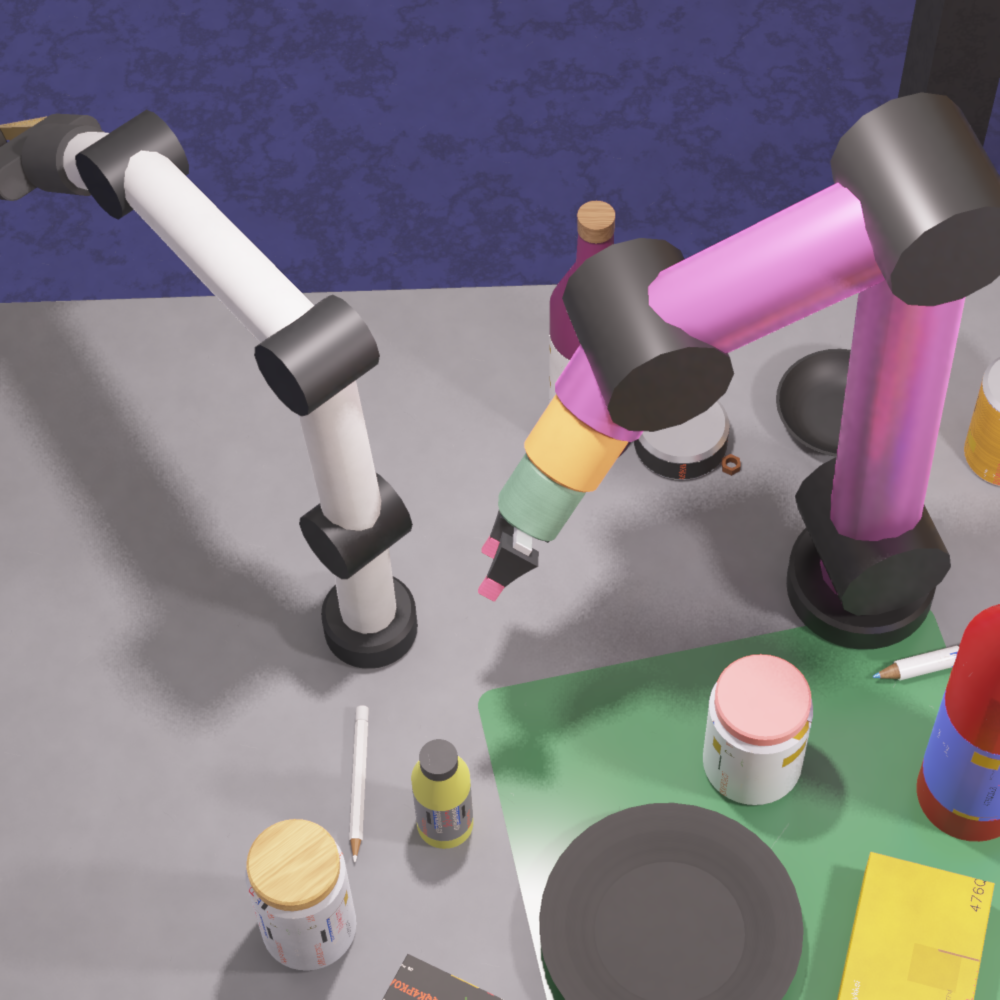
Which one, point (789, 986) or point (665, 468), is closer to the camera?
point (789, 986)

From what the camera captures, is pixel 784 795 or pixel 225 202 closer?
pixel 784 795

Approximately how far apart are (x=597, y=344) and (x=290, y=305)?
224 millimetres

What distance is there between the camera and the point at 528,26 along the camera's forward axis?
333.4 cm

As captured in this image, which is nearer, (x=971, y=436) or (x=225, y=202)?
(x=971, y=436)

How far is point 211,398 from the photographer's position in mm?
2003

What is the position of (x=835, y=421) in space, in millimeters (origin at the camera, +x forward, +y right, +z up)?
(1968, 306, 72)

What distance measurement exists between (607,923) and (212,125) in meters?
1.846

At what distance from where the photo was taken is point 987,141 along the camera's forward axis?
10.443 ft

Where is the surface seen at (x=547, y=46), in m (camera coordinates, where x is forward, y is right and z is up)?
(3.309, 0.073, 0.696)

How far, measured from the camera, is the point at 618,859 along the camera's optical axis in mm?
1732

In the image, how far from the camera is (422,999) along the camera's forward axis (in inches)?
57.04

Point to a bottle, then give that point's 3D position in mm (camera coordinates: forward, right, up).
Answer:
(442,795), at (1675, -45, -230)

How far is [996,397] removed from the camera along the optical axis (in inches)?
72.77

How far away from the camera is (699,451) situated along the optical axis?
6.284 feet

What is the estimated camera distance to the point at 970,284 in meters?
1.444

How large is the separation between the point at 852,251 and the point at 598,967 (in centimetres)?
60.6

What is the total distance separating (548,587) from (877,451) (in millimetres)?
365
